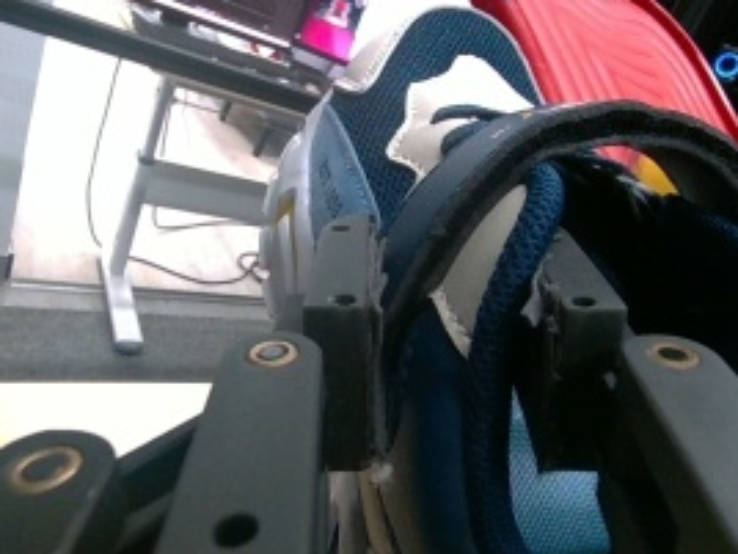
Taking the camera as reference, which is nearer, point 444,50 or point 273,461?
point 273,461

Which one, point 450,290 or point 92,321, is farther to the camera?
point 92,321

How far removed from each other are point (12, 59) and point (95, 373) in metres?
0.74

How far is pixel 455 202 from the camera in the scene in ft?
0.29

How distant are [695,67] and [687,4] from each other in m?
1.21

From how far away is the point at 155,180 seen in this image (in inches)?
68.17

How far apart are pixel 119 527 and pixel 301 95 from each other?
3.680 feet

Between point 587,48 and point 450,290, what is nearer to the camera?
point 450,290

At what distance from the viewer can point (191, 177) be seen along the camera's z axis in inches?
70.20

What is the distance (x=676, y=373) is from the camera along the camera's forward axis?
0.224ft

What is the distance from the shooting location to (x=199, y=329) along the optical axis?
1.78 meters

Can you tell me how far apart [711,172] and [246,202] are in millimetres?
1887

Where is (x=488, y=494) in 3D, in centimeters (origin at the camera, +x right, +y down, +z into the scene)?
(1.7, 3.1, 8.5)

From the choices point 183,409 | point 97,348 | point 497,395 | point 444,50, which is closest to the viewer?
point 497,395

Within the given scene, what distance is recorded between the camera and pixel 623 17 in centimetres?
41.9

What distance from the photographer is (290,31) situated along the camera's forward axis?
1727 millimetres

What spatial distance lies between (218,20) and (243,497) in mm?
1735

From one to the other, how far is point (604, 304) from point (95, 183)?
2.03 meters

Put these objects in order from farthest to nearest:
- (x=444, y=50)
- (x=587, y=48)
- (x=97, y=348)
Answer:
(x=97, y=348), (x=587, y=48), (x=444, y=50)

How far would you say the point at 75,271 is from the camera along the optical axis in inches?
70.25

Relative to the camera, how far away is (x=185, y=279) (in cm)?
199.5

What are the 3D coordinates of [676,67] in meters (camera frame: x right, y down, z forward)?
(0.227, -0.155, 0.425)

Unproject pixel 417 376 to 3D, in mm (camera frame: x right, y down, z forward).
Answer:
(8, 15, 92)
